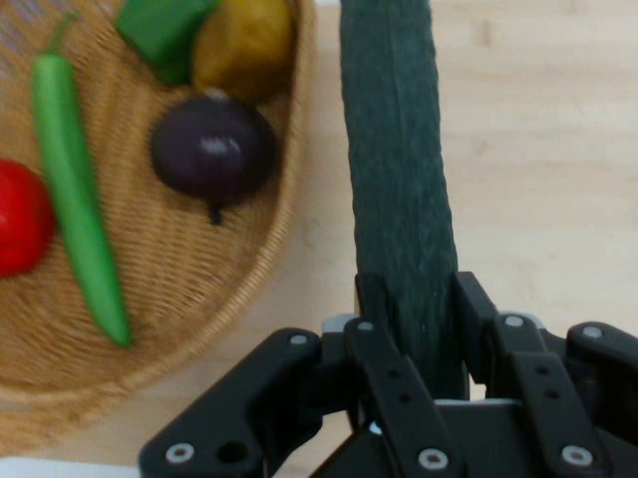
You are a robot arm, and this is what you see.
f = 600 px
Query: I'm wondering whether the dark purple vegetable is less wide than 5 cm. (yes/no)
Result: no
Query: What's the camera's distance to the wicker basket? Roughly is fine.
Result: about 41 cm
Query: Depth to the dark purple vegetable, please. Roughly is fine.
Result: about 36 cm
